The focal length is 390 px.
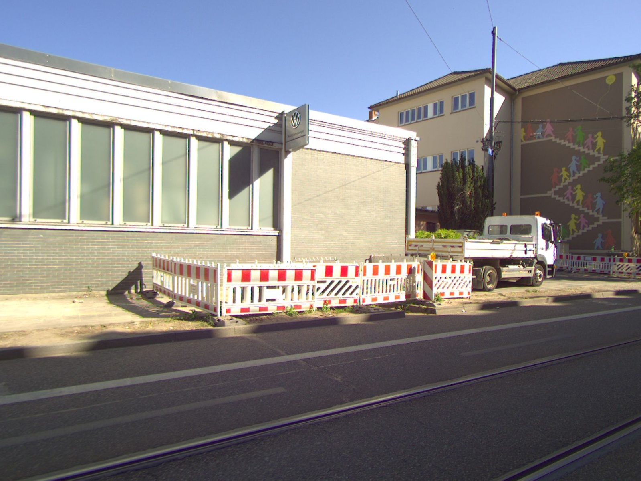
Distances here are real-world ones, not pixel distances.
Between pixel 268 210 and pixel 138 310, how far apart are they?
19.8 feet

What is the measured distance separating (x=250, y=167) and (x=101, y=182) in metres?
4.41

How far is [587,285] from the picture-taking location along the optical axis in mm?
15282

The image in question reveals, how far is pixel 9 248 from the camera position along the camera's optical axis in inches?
360

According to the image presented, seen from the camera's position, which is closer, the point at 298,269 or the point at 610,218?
the point at 298,269

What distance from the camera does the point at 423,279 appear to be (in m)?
10.4

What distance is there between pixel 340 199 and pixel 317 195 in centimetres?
103

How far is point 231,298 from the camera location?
12.1m

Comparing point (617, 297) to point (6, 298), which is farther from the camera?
point (617, 297)

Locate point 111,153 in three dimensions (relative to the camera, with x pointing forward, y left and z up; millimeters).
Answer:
(10400, 5668, 2274)

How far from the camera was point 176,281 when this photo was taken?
880 cm

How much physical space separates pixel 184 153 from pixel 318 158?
4.72 metres

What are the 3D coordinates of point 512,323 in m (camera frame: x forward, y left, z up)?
(7.86, -3.70, -1.54)

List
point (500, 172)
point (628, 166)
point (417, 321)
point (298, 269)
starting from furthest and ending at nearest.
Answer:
point (500, 172) > point (628, 166) > point (298, 269) > point (417, 321)

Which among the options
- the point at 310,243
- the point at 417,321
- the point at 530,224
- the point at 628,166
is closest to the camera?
the point at 417,321

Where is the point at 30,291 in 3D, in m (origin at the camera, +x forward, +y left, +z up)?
(9.38, 7.20, -1.22)

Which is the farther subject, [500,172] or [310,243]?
[500,172]

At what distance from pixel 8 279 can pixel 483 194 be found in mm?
19590

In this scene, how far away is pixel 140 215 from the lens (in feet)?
35.7

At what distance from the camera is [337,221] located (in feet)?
47.7

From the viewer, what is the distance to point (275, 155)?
13.3 metres

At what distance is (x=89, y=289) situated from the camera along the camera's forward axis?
1013cm

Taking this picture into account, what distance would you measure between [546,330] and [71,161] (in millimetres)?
11293
